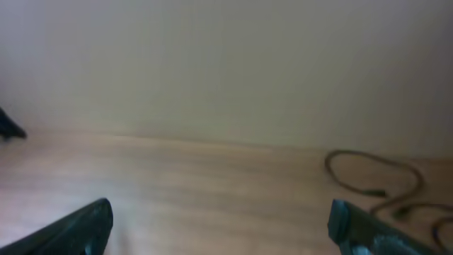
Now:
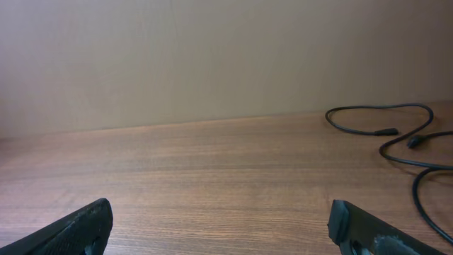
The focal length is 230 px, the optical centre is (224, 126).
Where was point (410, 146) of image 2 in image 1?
[394, 216]
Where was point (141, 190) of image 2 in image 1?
[152, 222]
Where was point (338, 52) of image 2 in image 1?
[348, 105]
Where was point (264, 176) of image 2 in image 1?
[261, 226]
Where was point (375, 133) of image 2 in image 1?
[365, 192]
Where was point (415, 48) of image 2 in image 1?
[420, 114]
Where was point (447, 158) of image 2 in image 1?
[422, 235]
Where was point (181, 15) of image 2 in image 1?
[201, 47]
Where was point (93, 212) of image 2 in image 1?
on the gripper
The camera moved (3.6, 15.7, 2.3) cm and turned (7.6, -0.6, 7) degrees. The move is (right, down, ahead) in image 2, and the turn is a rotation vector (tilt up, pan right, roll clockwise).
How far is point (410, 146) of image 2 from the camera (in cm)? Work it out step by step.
Same point in image 1: (394, 216)
Lens distortion: small
With the camera's turn undone = (394, 216) rotated by (-7.6, 0.6, -7) degrees = (420, 230)
Disparity in y = 230 - 146 = 84 px
Pixels from centre = 230 - 126 = 104 px
Depth = (focal length × move down - pixels from centre × move ahead) / disparity = (230 × 15.7 - 104 × 2.3) / 84 = (3611 - 239.2) / 84 = 3371.8 / 84 = 40.1 cm
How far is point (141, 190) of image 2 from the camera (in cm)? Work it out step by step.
Same point in image 1: (152, 222)
Lens distortion: small
With the camera's turn undone = (152, 222) rotated by (-7.6, 0.6, -7) degrees = (165, 268)
Disparity in y = 268 - 190 = 78 px
Pixels from centre = 268 - 126 = 142 px
Depth = (focal length × move down - pixels from centre × move ahead) / disparity = (230 × 15.7 - 142 × 2.3) / 78 = (3611 - 326.6) / 78 = 3284.4 / 78 = 42.1 cm
